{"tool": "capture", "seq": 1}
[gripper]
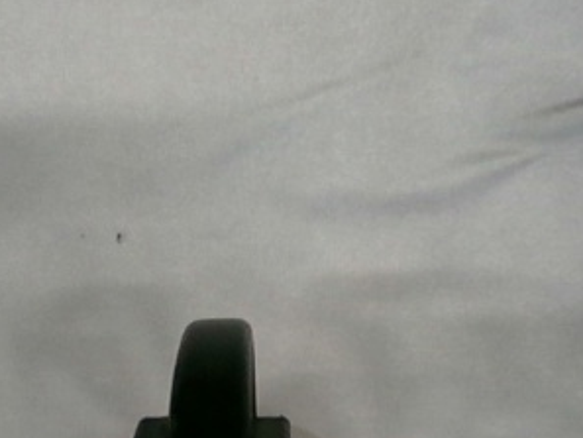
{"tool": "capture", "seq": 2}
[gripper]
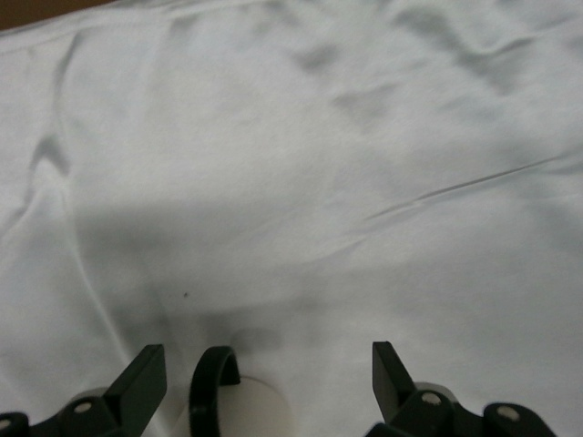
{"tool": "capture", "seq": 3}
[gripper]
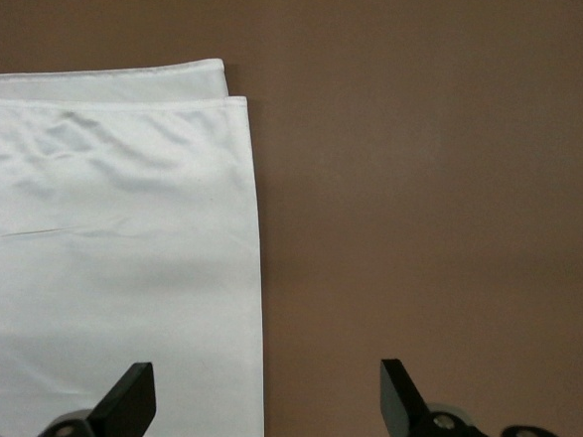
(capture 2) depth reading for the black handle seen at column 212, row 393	19.3 centimetres
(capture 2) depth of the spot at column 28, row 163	25.2 centimetres
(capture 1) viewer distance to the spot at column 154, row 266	25.0 centimetres
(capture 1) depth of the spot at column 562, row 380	25.2 centimetres
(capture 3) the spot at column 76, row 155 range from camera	42.0 centimetres
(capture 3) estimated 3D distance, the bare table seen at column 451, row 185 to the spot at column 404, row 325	17.2 centimetres
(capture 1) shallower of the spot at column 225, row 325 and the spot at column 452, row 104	the spot at column 225, row 325
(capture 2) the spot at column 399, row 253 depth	24.8 centimetres
